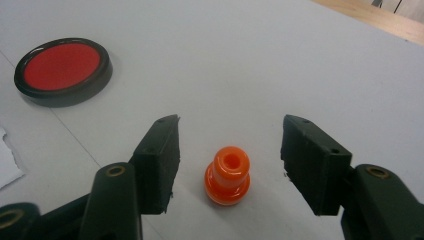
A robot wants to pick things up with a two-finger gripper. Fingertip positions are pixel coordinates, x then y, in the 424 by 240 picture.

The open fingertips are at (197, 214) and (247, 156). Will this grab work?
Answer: Yes

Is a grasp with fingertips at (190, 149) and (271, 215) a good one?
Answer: Yes

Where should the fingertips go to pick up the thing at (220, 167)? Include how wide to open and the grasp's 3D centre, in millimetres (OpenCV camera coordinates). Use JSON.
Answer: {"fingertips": [[185, 172], [266, 199]], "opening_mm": 48, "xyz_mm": [8, 38, 125]}

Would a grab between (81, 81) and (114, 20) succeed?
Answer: No

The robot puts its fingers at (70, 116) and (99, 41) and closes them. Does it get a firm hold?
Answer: Yes

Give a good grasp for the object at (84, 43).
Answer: [[7, 99], [118, 52]]

